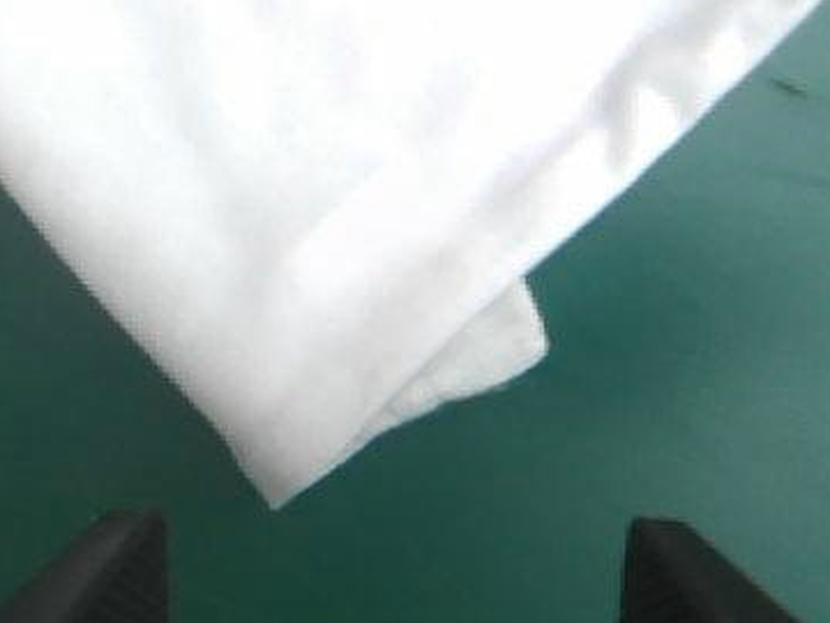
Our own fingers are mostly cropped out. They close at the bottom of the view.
(1) To get my fingers lined up with the white fabric at pixel (303, 63), which way and how far do I move sideways?
Solution: left: 1.2 cm
(2) Given the wrist camera frame, should the end effector be moved up or down to point directly at the white fabric at pixel (303, 63)?
Solution: up
(3) What's the approach distance from the fingertips to the white fabric at pixel (303, 63)?
Solution: 4.7 cm
